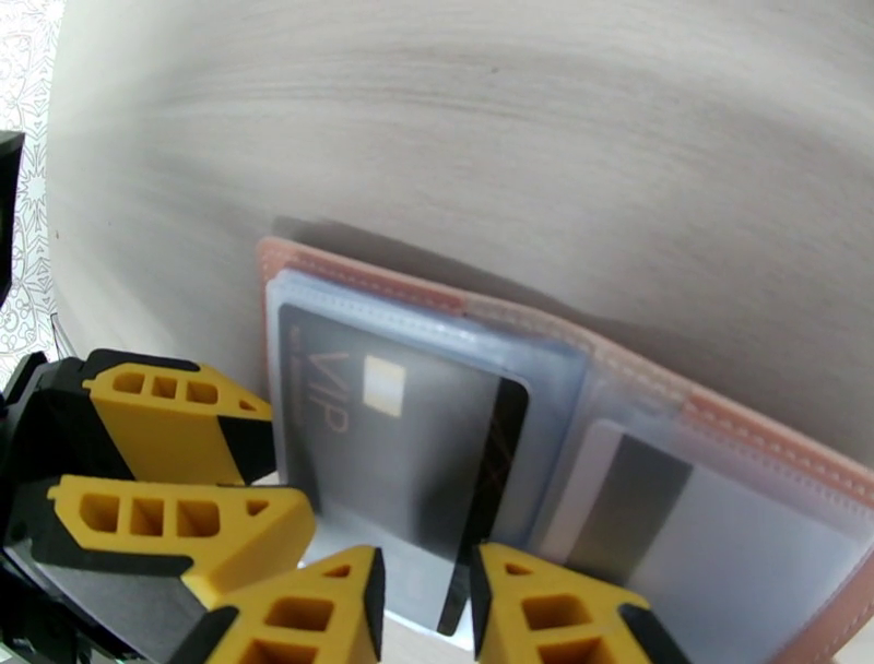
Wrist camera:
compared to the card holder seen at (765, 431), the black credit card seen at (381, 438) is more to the left in this shot.
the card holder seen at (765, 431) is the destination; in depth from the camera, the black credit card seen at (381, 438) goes closer
